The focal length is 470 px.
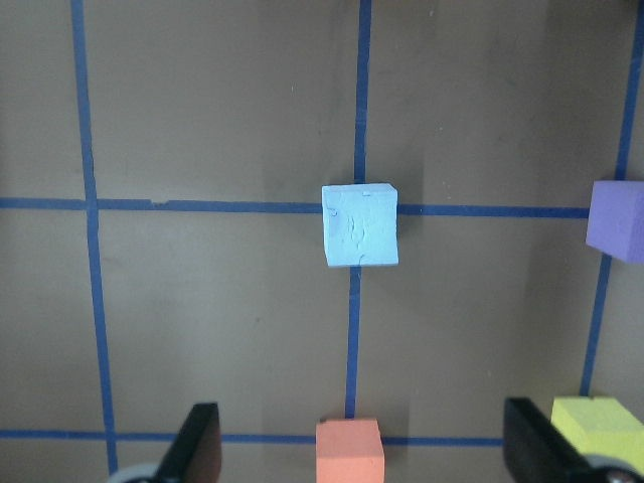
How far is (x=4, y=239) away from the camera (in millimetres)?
433

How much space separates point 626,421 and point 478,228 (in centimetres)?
21.9

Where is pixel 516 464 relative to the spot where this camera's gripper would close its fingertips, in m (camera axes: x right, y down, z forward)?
(0.044, 0.007, -0.025)

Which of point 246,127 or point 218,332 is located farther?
point 218,332

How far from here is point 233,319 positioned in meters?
0.452

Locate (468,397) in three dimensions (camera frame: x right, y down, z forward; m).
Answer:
(0.145, 0.157, 0.471)

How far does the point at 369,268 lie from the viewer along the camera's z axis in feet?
1.448

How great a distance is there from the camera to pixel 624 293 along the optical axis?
1.467ft

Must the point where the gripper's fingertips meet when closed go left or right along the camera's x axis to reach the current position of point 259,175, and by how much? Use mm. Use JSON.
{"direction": "left", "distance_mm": 70}

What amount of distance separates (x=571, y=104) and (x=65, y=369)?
0.535 metres

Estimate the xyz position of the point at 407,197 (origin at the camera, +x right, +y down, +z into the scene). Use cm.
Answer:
(7.5, -4.0, 42.6)

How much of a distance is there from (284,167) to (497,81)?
0.200 meters

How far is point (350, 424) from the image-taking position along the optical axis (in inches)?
18.24

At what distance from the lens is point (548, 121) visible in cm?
41.1

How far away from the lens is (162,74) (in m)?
0.402

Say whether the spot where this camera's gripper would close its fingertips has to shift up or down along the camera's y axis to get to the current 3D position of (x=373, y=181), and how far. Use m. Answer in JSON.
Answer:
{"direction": "up", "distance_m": 0.112}

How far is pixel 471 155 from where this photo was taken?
0.418m

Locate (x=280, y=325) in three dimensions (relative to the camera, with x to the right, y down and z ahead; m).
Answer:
(-0.042, 0.081, 0.453)

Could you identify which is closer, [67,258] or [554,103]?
[554,103]

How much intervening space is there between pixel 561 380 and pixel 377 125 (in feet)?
1.027

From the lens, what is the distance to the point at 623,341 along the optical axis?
1.503 feet

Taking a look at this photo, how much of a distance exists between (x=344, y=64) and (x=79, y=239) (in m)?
0.288

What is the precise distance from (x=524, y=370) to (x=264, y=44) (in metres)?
0.393

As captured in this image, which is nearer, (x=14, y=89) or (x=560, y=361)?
(x=14, y=89)

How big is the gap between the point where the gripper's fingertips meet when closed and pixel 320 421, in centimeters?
34.0
